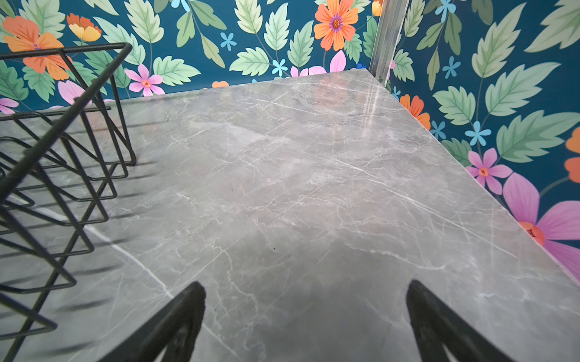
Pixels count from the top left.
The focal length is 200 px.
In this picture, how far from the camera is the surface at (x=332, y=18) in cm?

38.3

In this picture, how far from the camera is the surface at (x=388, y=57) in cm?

42.5

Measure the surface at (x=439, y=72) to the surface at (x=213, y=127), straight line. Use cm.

36.6

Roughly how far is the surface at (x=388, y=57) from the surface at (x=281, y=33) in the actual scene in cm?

22.4

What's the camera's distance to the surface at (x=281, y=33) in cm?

38.1

